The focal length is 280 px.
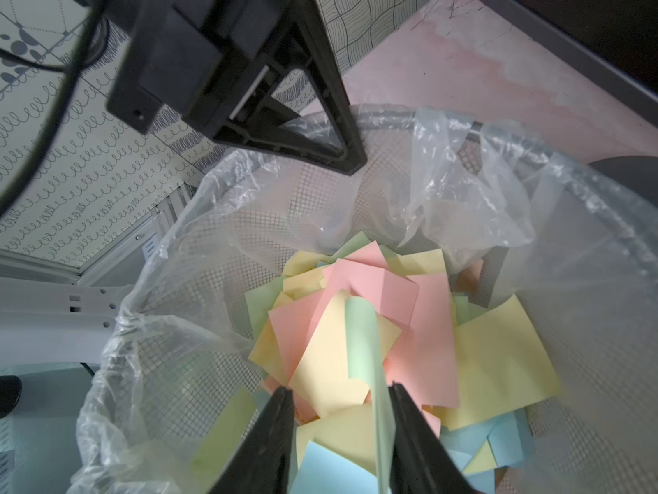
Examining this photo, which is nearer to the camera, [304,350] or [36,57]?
[304,350]

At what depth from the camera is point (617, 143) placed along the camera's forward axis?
13.36 inches

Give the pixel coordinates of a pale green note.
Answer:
(361, 337)

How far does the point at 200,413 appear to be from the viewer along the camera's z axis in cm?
17.0

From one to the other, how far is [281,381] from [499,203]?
0.639 feet

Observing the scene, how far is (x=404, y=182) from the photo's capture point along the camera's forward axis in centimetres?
17.5

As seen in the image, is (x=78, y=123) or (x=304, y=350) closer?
(x=304, y=350)

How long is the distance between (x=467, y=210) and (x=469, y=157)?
0.032 metres

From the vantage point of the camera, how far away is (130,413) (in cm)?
13.3

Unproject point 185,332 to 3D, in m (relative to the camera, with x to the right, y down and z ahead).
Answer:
(-0.084, 0.047, 0.165)

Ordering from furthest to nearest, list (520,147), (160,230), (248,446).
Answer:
(160,230), (520,147), (248,446)

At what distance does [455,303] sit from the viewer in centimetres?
20.1

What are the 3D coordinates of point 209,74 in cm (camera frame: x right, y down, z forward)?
(-3.9, -5.2, 9.0)

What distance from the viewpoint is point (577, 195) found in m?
0.111

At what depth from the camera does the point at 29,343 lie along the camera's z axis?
220mm

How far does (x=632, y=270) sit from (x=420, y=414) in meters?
0.101

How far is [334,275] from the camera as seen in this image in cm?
23.0

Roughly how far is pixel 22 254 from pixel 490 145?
740mm
